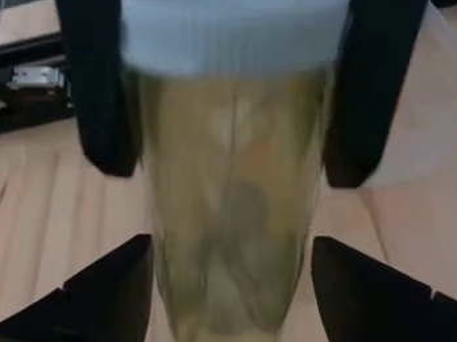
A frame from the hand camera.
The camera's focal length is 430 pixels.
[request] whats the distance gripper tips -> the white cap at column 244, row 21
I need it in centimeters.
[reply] 6.5
